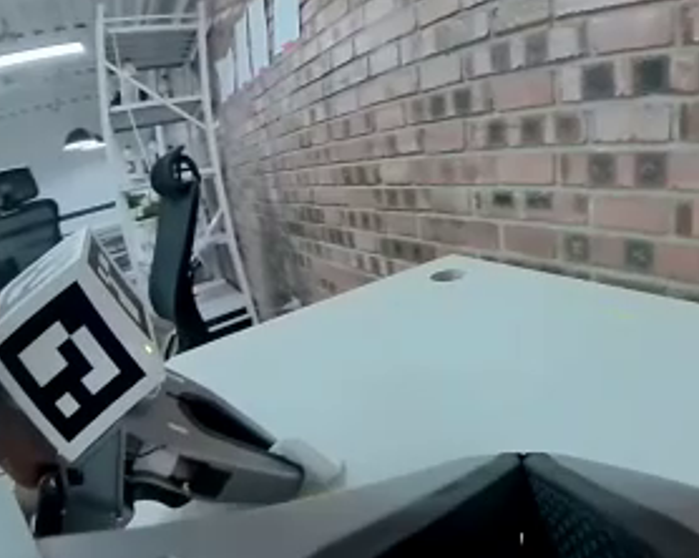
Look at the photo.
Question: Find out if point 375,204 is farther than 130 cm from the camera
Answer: nope

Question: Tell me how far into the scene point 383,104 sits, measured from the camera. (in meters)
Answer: 0.817 m

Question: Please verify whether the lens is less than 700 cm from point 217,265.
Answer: yep

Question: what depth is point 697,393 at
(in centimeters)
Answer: 20.7 cm

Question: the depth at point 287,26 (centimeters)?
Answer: 118.3 cm

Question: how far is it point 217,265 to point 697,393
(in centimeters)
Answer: 330.8 cm

